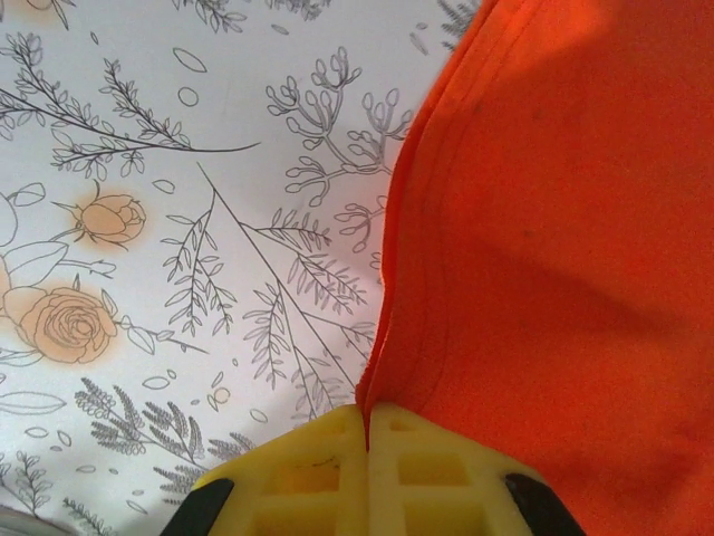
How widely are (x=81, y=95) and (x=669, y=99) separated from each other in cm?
21.9

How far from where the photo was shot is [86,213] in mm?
141

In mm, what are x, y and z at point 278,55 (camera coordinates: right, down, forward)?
(-28, -72, 146)

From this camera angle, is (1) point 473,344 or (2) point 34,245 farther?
(1) point 473,344

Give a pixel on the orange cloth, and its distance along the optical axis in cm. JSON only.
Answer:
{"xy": [557, 245], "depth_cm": 17.6}

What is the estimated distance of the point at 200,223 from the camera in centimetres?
15.0

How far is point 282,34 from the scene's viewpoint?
0.477ft

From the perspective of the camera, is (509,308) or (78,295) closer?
(78,295)

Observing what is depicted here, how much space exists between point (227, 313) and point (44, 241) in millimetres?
62

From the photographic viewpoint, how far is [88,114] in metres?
0.136

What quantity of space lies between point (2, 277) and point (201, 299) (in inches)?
2.41

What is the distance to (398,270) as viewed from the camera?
16.1 cm

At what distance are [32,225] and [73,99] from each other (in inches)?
1.64

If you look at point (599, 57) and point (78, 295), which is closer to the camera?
point (78, 295)

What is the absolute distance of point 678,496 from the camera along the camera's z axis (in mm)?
206

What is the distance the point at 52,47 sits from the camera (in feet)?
0.429

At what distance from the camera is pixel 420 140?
0.161 m

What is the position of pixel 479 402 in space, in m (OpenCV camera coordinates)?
(0.049, 0.055, 0.180)
